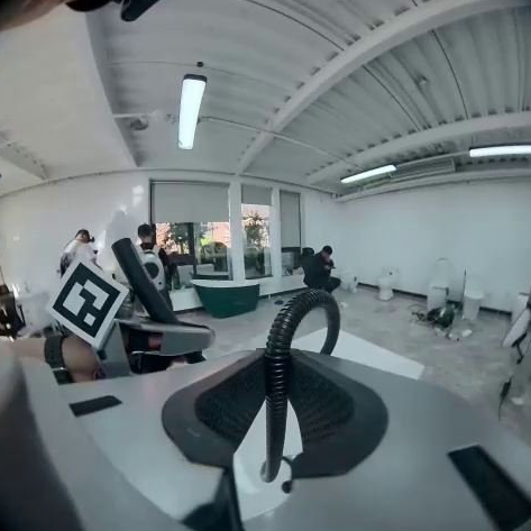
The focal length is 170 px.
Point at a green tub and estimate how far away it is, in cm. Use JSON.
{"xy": [225, 299], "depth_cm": 279.7}
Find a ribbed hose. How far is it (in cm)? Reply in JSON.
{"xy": [277, 356], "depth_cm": 10.6}
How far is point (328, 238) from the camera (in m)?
4.665
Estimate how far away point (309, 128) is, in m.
1.961
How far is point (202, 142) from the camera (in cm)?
215.0
